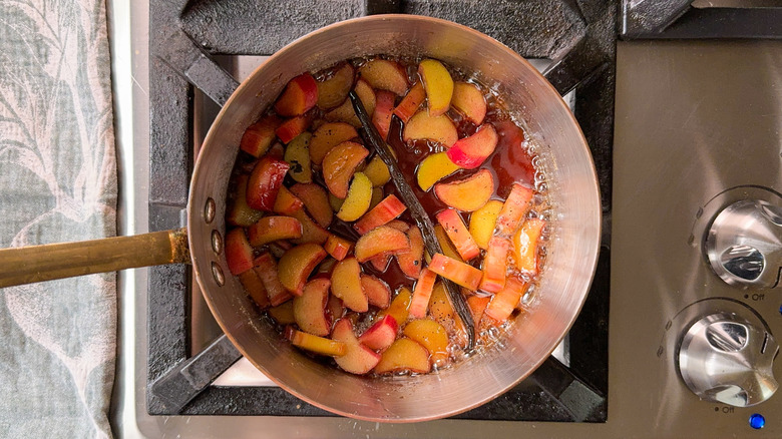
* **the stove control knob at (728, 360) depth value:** 376 mm.
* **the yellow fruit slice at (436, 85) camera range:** 394 mm.
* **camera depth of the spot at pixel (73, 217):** 424 mm.
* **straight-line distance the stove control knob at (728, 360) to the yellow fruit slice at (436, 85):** 214 mm.
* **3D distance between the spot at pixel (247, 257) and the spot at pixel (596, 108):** 207 mm.
